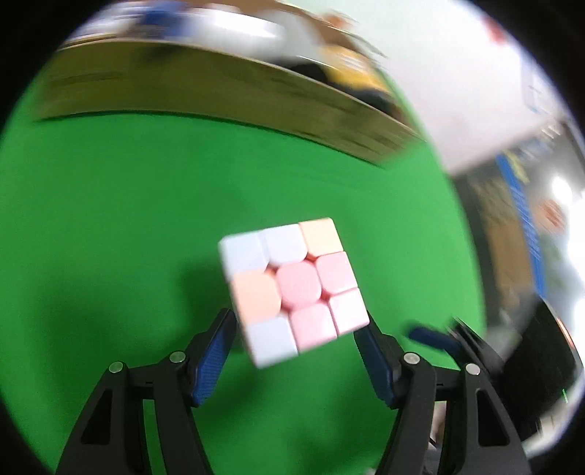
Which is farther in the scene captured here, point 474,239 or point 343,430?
point 474,239

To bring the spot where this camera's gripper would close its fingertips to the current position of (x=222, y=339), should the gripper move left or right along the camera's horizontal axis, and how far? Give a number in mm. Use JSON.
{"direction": "left", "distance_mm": 33}

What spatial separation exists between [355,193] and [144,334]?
0.198 m

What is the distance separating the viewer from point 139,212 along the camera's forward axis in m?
0.095

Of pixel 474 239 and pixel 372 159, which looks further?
pixel 474 239

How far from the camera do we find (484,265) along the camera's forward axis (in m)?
1.713

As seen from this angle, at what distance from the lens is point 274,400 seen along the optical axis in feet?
0.357

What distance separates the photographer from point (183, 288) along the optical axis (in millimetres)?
101

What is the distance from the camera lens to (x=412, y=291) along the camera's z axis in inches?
8.73

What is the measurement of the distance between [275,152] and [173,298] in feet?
0.406

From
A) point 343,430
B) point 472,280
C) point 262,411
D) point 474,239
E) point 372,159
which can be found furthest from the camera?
point 474,239

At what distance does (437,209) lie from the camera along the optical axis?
35.1cm

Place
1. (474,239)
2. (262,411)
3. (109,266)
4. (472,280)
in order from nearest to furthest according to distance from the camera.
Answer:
(109,266) < (262,411) < (472,280) < (474,239)

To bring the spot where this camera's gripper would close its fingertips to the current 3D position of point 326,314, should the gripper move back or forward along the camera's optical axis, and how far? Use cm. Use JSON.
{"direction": "back", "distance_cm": 4.3}

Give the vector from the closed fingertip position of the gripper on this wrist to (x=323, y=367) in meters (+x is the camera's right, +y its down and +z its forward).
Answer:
(0.018, 0.039, 0.003)

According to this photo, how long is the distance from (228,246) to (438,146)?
2007mm

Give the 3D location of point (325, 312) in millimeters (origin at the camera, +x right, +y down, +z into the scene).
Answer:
(12, 24, 88)

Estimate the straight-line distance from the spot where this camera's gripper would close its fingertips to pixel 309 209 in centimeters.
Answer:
7.4

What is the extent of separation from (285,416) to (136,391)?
3.45 inches

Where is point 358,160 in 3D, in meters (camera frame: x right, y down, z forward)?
(0.067, -0.101, 0.223)

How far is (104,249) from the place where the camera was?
80 mm

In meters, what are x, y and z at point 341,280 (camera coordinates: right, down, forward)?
(0.019, 0.011, 0.094)

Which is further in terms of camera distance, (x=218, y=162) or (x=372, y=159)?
(x=372, y=159)

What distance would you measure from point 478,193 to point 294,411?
2610 mm

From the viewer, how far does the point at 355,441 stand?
129 mm

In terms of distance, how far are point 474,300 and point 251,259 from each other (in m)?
0.539

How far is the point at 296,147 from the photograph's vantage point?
173 millimetres
